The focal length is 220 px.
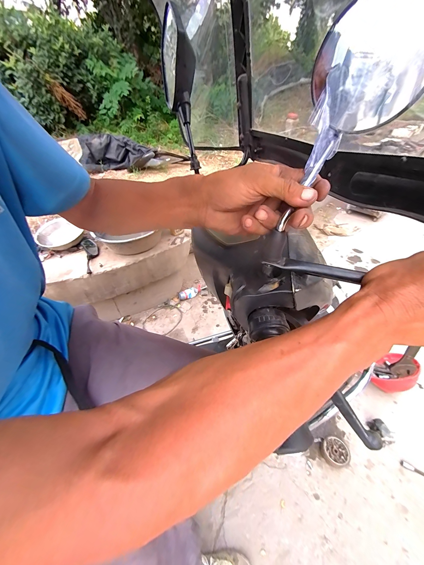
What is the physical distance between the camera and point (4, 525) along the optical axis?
3.73 inches

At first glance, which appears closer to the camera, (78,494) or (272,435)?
(78,494)

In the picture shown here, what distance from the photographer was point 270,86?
0.447 meters

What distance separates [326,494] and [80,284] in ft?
4.810

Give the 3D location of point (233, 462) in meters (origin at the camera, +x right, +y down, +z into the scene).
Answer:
(0.013, 0.112, 0.134)

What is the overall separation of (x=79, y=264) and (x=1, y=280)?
1.255 meters

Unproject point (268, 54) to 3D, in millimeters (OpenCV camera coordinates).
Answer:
(108, -439, 414)

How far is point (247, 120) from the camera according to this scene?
52.0 centimetres

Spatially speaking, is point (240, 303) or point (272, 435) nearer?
point (272, 435)

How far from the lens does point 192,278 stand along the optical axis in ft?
6.007

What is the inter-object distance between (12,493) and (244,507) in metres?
1.050

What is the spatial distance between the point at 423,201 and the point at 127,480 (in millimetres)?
392

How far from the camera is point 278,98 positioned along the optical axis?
1.474 ft

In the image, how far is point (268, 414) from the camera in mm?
147

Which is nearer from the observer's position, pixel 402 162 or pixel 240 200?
pixel 240 200

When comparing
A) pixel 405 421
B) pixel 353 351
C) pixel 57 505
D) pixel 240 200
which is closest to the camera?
pixel 57 505

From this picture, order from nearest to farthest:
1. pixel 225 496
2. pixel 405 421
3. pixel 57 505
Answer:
pixel 57 505, pixel 225 496, pixel 405 421

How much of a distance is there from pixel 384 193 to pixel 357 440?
1134mm

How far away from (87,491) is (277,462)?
42.86 inches

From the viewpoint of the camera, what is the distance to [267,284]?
0.252 meters

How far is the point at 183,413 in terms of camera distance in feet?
0.476

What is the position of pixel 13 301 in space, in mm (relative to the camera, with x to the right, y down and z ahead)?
(-232, 22, 253)

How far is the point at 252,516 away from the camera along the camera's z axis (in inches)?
31.00
